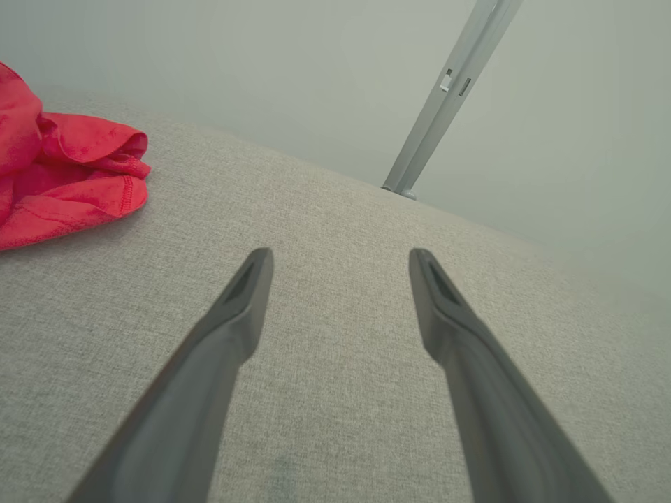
distance camera to the spot at pixel 293,325	23 cm.
range offset the spot at pixel 362,174 behind the spot at pixel 578,346	43 cm.
the spot at pixel 314,149 observed depth	73 cm.
the spot at pixel 294,75 depth	64 cm.
measured distance the spot at pixel 293,325 to the spot at pixel 629,371	34 cm.
range to the spot at pixel 629,371	33 cm.
d(the spot at pixel 362,174, the spot at pixel 578,346)	53 cm.
